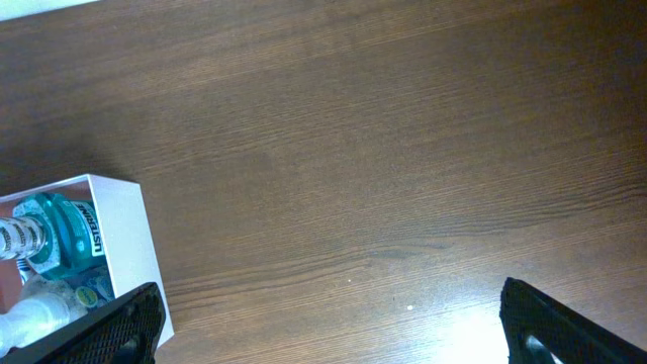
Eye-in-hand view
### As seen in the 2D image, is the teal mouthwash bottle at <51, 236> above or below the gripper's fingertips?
above

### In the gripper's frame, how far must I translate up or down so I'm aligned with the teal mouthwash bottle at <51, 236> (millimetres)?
87 millimetres down

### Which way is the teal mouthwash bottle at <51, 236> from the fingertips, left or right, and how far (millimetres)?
231 millimetres left

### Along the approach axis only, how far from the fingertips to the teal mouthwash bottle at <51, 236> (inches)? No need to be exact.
approximately 6 inches

